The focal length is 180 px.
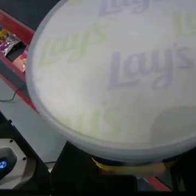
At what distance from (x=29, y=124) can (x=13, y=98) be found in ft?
0.909

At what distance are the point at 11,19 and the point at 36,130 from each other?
0.929 m

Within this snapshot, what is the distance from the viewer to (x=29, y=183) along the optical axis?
0.403m

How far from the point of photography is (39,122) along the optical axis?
1.313 metres

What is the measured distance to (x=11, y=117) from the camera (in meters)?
1.386

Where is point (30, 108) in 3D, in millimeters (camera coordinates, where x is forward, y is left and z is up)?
(1383, 489, -78)

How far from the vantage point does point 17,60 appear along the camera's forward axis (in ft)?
3.410

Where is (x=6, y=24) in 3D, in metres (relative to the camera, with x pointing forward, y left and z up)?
(0.502, 0.239, 0.196)

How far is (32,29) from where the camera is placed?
1.487ft

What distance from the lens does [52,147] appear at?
1.204m

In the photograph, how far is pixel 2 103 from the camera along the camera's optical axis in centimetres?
146.1

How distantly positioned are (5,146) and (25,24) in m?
0.301

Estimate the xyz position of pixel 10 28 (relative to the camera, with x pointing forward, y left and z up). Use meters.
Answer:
(0.494, 0.226, 0.183)

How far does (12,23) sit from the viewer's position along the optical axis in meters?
0.484

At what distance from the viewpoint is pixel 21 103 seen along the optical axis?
1.422 m
